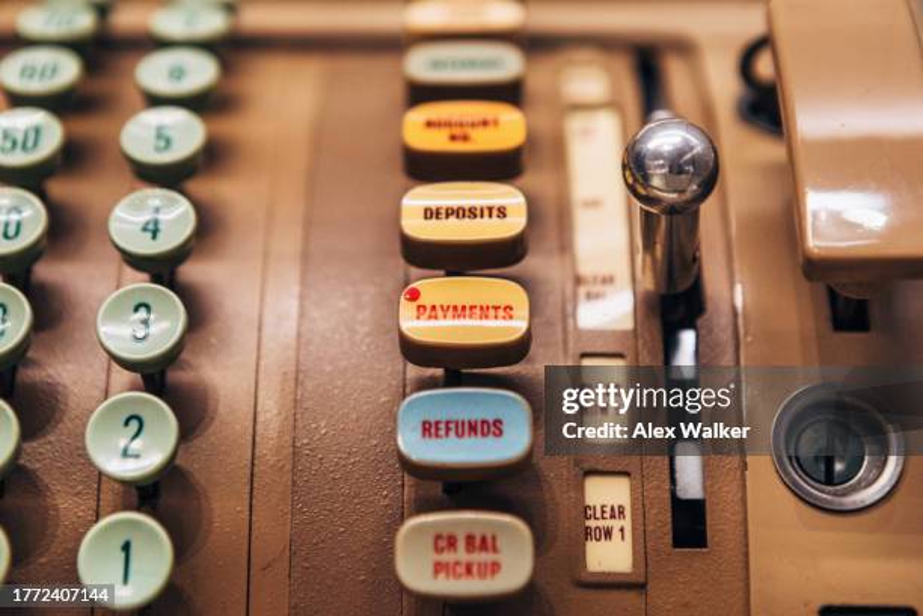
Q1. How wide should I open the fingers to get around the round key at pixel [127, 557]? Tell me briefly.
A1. Roughly 1.5 centimeters.

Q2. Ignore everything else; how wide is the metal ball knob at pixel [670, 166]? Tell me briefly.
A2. About 1.6 centimeters, judging by the image.

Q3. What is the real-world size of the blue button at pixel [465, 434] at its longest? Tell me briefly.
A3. close to 2.2 centimeters

